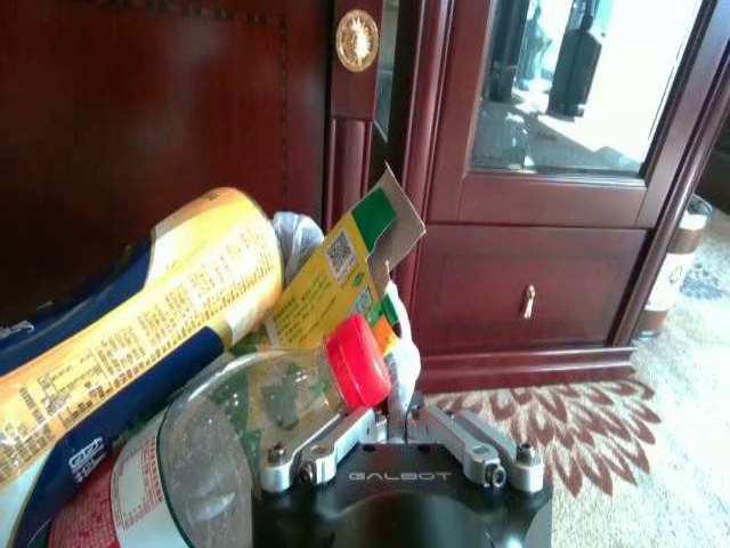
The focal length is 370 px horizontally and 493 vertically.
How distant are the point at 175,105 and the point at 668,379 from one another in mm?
1085

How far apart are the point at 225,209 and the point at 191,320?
5.3 cm

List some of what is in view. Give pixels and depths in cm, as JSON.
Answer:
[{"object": "green-yellow carton", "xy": [333, 272], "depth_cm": 22.2}, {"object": "red cap", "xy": [357, 362], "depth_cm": 16.3}, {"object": "yellow bottle", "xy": [137, 327], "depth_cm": 17.5}]

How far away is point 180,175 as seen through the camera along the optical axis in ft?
1.380

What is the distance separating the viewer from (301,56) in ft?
1.302

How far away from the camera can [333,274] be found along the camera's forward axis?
0.222 m

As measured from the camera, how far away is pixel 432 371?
0.764 meters

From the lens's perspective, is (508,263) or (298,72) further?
(508,263)

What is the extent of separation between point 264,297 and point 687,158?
82.1cm

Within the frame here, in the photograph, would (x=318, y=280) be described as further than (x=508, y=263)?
No

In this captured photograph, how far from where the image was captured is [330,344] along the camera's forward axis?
169mm

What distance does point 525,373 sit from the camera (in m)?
0.804

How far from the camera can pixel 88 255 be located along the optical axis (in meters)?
0.434

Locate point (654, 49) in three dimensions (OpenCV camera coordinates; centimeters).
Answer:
(48.7, -29.4, 63.0)

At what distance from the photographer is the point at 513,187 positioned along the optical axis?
2.138 feet

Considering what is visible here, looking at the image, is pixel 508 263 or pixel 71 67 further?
pixel 508 263

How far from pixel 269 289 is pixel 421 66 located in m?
0.420

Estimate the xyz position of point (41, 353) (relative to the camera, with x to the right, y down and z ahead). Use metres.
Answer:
(-0.140, 0.023, 0.158)
